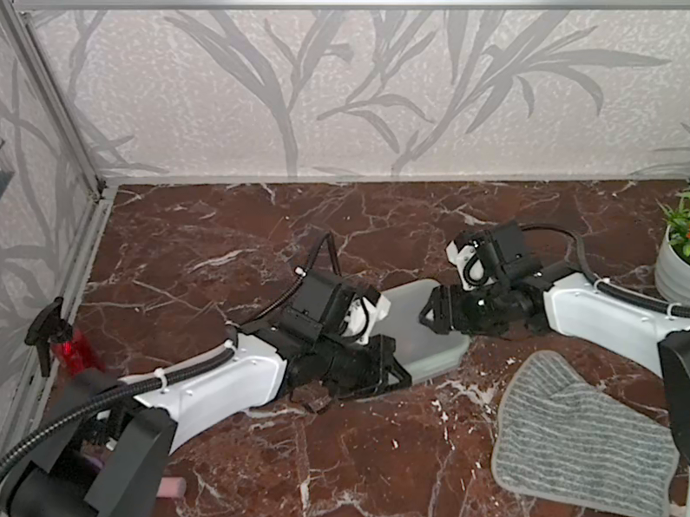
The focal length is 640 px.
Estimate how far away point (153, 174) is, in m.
1.265
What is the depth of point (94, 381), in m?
0.492
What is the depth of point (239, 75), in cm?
108.9
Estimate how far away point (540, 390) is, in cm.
94.4
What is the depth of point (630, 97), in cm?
113.8
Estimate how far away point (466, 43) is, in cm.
105.0
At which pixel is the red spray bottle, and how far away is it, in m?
(51, 335), 0.857 m
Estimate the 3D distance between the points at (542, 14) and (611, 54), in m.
0.143
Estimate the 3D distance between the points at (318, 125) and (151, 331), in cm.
46.3
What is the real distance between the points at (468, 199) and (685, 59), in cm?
43.3
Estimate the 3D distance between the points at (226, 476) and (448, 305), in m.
0.384
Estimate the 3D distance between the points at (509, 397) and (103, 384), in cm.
62.5
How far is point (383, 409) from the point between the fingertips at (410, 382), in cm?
10.1
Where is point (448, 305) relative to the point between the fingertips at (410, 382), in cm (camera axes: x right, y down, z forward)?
5.1, -10.3, 0.3
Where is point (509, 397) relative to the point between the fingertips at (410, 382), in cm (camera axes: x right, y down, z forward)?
15.1, 4.1, 8.1
